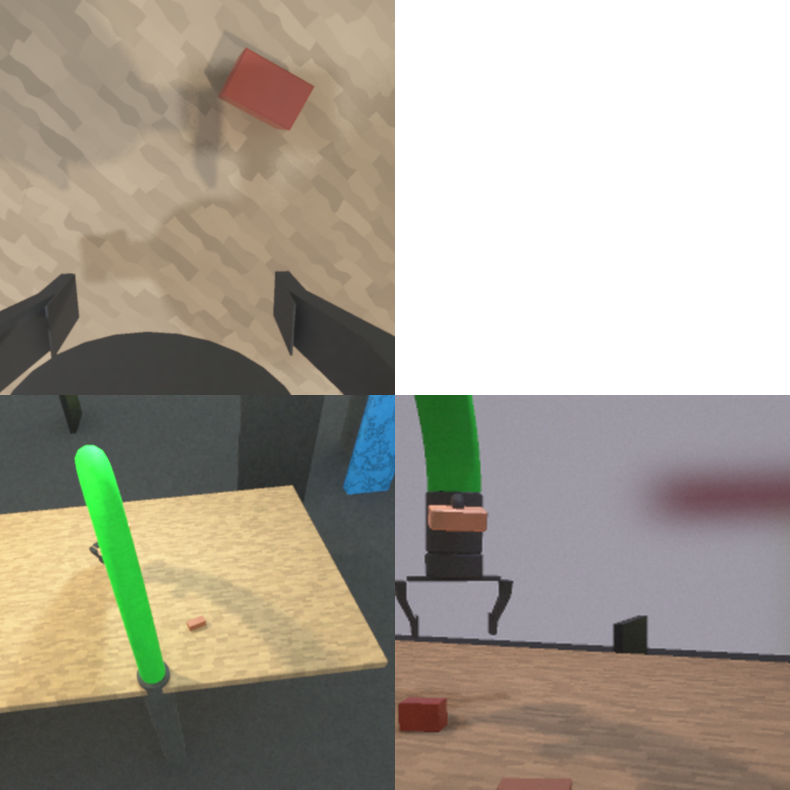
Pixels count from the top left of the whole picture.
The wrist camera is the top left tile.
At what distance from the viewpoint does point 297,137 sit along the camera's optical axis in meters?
0.22

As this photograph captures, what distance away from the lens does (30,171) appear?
22.2cm

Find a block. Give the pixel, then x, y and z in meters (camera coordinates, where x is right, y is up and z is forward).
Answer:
[265, 90], at (0.039, 0.061, 0.181)

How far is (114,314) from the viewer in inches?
9.89

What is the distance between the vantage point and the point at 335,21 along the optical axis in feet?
0.67

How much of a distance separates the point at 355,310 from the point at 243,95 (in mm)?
195

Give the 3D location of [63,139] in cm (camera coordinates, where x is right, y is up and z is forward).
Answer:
(-9.2, 4.0, 21.7)

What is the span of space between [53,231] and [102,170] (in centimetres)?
6.0

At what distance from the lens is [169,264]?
0.793ft

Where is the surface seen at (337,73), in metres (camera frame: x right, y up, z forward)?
(0.094, 0.083, 0.210)

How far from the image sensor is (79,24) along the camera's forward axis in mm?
200

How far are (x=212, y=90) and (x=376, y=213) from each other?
0.494 ft

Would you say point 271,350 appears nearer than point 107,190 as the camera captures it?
No

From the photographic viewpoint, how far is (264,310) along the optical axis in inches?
9.96

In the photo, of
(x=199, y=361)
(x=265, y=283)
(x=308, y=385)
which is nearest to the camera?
(x=199, y=361)

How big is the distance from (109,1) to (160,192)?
0.13m

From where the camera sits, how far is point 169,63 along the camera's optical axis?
0.678 feet
